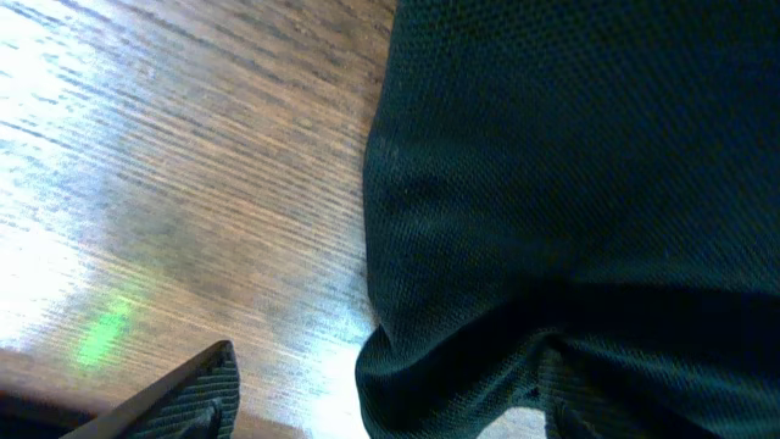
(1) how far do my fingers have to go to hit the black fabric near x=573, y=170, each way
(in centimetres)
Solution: You'd move 3.4 cm to the right, 4.9 cm up and 0.2 cm back.
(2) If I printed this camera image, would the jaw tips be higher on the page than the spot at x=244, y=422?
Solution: Yes.
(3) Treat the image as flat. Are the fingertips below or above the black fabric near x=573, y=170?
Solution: The fingertips appear below the black fabric near x=573, y=170 in the image.
